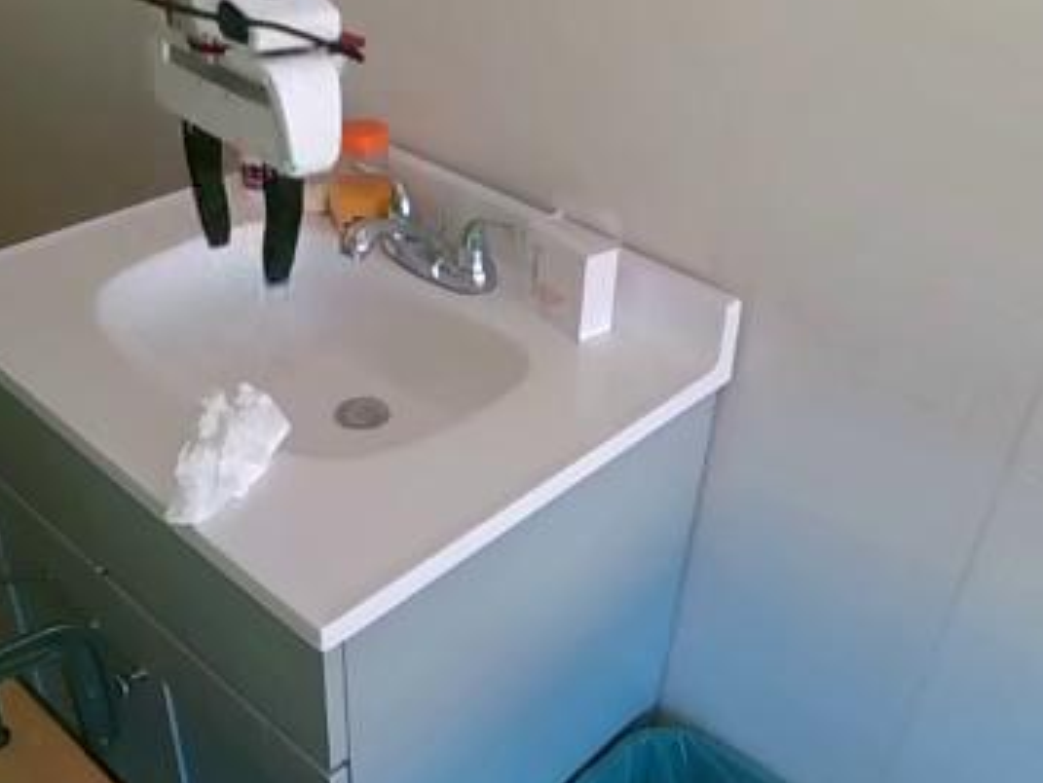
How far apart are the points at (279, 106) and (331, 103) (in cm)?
3.6
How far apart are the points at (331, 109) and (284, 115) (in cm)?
3.3
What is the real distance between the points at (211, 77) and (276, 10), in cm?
10.2
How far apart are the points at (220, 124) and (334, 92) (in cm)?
10.6
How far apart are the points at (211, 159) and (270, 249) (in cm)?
10.0
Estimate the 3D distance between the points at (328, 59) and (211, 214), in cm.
19.5
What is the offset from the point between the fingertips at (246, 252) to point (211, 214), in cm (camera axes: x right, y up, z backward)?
-3.0, 3.1, -1.2
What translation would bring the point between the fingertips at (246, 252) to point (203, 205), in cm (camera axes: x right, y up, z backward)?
-3.5, 3.7, -0.7
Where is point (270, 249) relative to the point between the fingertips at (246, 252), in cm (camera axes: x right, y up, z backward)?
2.7, -0.5, 5.0
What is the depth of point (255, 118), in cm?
77.0
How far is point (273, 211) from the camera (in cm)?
80.6
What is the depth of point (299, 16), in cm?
72.3
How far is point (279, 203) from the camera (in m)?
0.805
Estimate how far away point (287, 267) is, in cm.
84.6
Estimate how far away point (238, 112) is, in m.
0.785
